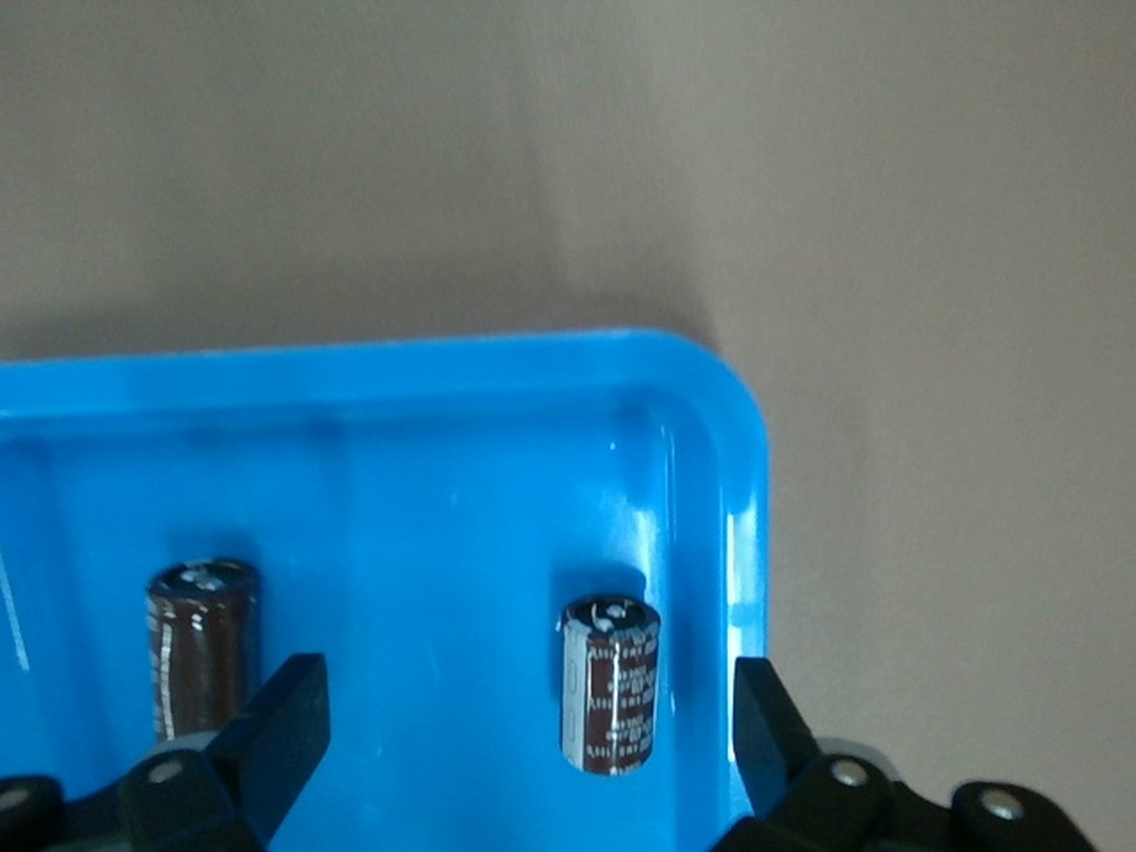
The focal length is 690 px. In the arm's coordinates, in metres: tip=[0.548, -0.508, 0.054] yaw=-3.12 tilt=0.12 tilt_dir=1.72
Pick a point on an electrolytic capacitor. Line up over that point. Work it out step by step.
Electrolytic capacitor: pixel (611, 684)
Spot straight below the gripper: (538, 589)
Gap right in the image ≈ 0.022 m
Gap up in the image ≈ -0.014 m
Image right, in the arm's axes = (cos(yaw), sin(yaw)) = (cos(-3.12), sin(-3.12)) = (-1.000, -0.022)
Image up, in the arm's axes = (-sin(yaw), cos(yaw)) = (0.022, -1.000)
Move = gap right × image right + gap up × image up = 0.022 × (-1.000, -0.022) + (-0.014) × (0.022, -1.000) = (-0.022, 0.014) m
New position = tip + move = (0.548, -0.508) + (-0.022, 0.014) = (0.526, -0.494) m
Distance to move = √((-0.022)² + 0.014²) = 0.026 m
Lined up already (within 0.02 m)? 0.026 ≥ 0.02, so no
